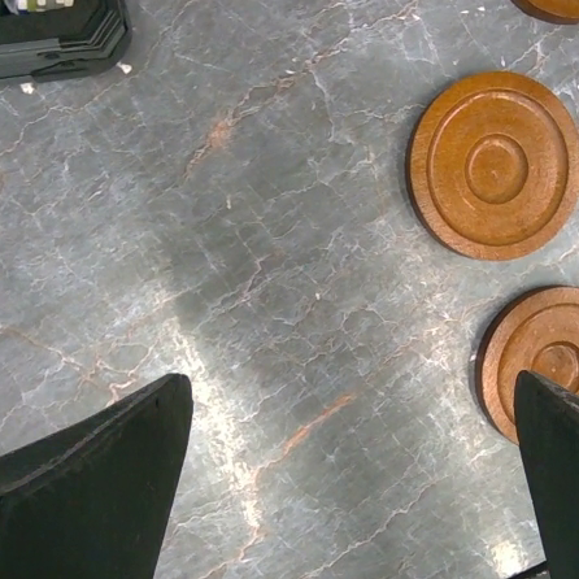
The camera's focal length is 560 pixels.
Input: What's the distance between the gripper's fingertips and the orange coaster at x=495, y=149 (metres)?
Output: 0.232
